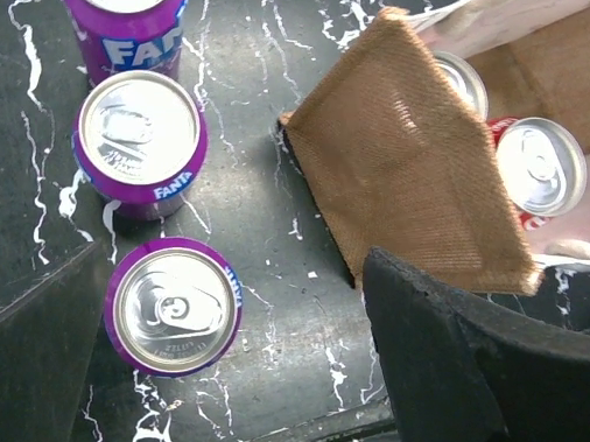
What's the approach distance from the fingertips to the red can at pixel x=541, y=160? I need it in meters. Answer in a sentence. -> Along the gripper's pointing direction, the red can at pixel x=541, y=160 lies ahead of the fingertips by 0.090 m.
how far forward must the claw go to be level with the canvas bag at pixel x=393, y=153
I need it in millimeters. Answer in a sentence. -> The forward offset of the canvas bag at pixel x=393, y=153 from the gripper's fingertips along the tool axis is 90 mm.
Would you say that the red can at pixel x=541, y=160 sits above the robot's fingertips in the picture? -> Yes.
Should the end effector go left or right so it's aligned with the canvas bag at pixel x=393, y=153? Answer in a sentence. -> In this image, the canvas bag at pixel x=393, y=153 sits on the gripper's right.
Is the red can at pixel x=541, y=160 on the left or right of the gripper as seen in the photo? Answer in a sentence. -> The lateral correction needed for the red can at pixel x=541, y=160 is to the right.
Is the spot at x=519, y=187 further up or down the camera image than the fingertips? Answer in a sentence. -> The spot at x=519, y=187 is further up in the camera image.
